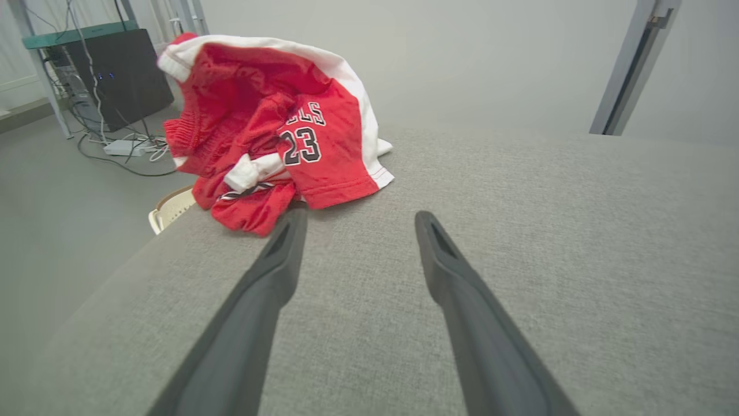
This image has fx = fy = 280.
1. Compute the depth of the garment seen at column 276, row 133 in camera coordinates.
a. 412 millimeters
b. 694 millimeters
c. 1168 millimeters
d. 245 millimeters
d.
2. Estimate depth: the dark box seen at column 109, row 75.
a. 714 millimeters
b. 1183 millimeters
b.
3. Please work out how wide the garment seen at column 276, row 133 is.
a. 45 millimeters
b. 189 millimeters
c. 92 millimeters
b.
